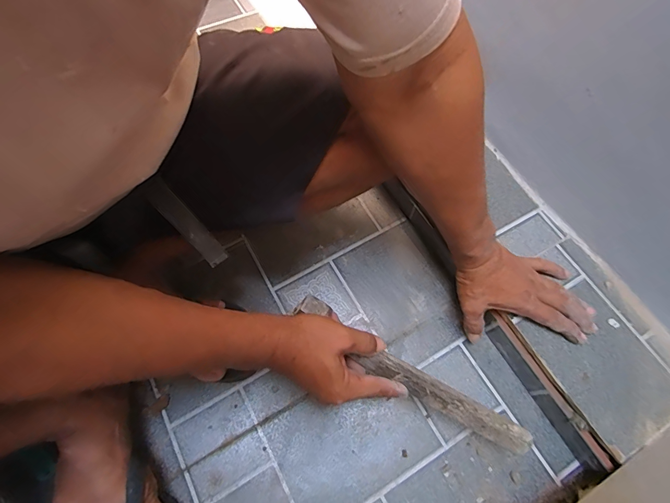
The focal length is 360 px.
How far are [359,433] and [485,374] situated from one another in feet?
0.635

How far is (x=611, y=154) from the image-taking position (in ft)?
1.443

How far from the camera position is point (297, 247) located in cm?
57.4

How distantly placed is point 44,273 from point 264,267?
318 mm

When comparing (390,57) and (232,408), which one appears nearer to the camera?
(390,57)

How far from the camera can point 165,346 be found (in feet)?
0.944

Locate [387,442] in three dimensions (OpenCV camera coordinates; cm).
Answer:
(6.9, 25.0, 46.6)

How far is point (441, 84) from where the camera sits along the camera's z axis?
0.855ft

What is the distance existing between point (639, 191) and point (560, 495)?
0.389m

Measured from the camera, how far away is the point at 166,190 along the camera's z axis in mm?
356

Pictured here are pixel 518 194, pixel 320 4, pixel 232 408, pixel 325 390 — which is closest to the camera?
pixel 320 4

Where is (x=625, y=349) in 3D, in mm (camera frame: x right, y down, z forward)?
(376, 126, 461)

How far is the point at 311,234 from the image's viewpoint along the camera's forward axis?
0.583 metres

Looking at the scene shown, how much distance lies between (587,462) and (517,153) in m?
0.422

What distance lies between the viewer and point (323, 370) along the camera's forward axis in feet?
1.127

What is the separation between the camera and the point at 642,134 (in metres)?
0.403

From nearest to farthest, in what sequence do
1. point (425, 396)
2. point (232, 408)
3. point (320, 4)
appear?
point (320, 4)
point (425, 396)
point (232, 408)

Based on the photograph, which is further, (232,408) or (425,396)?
(232,408)

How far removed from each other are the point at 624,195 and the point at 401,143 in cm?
34.4

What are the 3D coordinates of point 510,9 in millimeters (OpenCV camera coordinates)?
(223, -307, 454)

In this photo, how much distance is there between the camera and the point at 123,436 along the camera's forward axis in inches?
16.42

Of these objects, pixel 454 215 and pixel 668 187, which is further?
pixel 668 187

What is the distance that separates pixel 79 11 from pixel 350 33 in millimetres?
142
